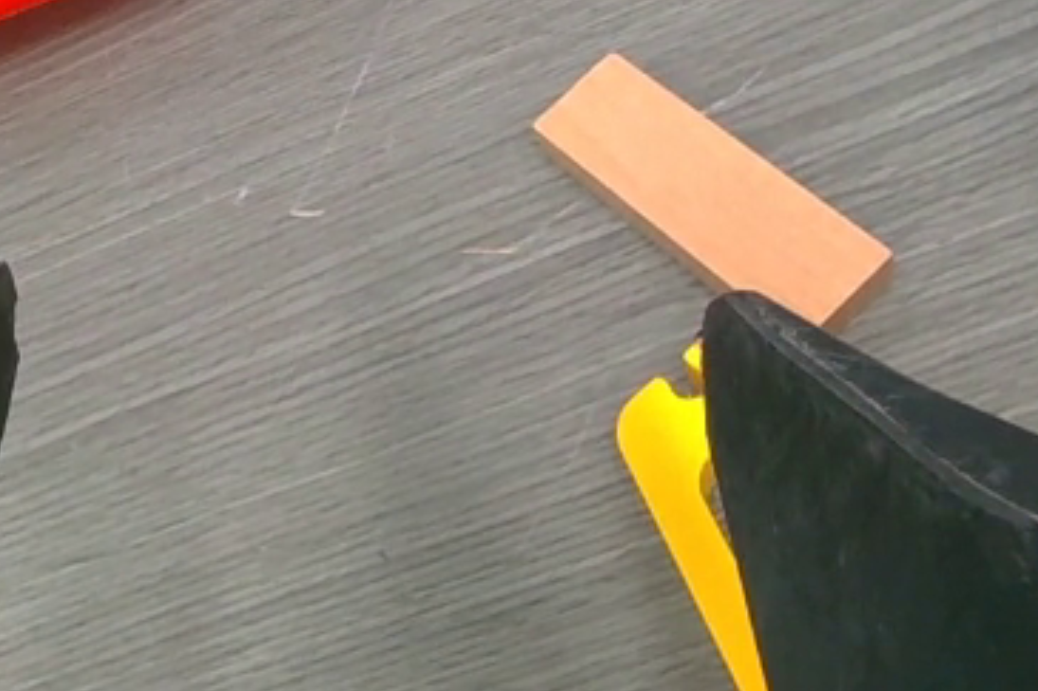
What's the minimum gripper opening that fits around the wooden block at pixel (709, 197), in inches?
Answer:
1.0 inches
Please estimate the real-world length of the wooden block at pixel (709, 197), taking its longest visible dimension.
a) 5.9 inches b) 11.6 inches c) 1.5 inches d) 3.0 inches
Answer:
d
